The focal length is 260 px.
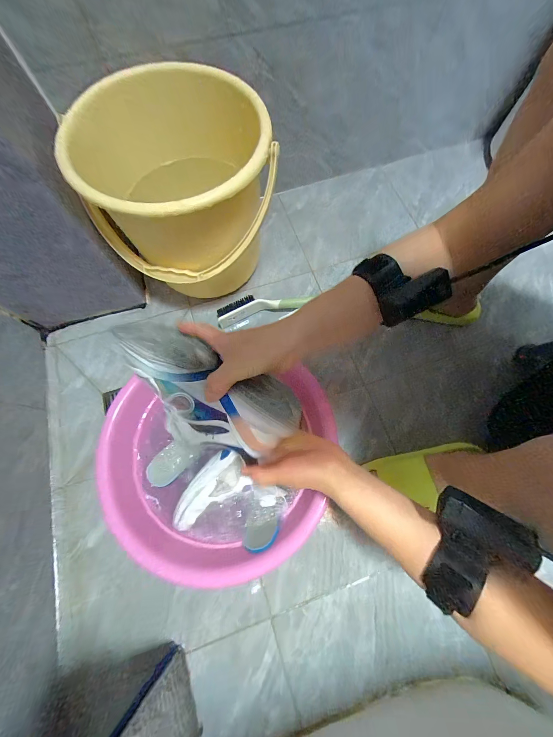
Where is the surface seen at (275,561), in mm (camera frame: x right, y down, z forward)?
(-1, 251, 339)

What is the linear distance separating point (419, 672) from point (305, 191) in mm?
1010

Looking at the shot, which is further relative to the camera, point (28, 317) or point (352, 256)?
point (352, 256)

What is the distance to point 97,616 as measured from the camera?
16.08 inches

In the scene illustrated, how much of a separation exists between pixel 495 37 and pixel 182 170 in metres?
0.782

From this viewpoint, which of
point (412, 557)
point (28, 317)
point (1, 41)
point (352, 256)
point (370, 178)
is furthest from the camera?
point (370, 178)

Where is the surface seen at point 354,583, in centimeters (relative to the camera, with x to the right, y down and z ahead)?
(13.0, 35.8, 43.3)

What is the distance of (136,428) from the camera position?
0.427 m

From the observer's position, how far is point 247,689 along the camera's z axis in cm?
39.2

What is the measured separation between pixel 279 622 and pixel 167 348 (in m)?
0.469

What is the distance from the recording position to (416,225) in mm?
703

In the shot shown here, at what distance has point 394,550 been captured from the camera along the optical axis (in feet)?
0.813

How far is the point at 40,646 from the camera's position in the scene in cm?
36.9

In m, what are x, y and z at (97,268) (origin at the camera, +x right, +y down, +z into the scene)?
(-0.321, -0.179, 0.466)

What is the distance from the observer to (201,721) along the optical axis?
0.374 m

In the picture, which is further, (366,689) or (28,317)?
(28,317)

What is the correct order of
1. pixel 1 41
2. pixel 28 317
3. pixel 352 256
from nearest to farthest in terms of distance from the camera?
pixel 1 41 → pixel 28 317 → pixel 352 256

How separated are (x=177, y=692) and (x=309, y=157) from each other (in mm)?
1046

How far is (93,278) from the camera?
48.2 cm

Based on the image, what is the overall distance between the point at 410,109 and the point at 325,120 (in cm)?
24.7

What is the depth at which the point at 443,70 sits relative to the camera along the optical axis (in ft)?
1.999

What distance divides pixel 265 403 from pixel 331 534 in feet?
1.131

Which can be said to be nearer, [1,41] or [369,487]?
[369,487]
